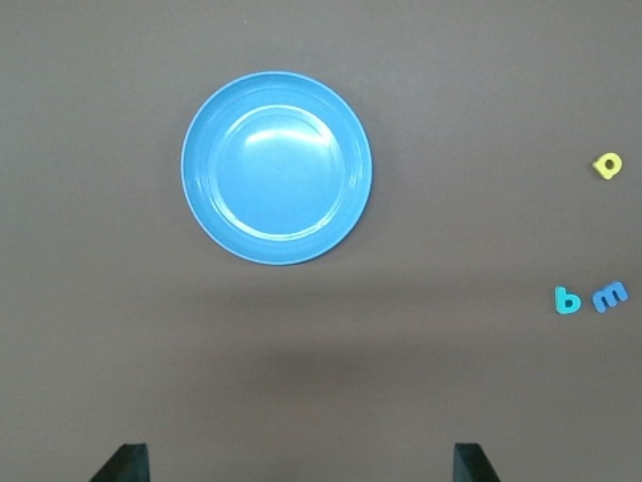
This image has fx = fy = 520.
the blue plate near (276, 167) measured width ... 195 mm.
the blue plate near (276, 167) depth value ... 551 mm.
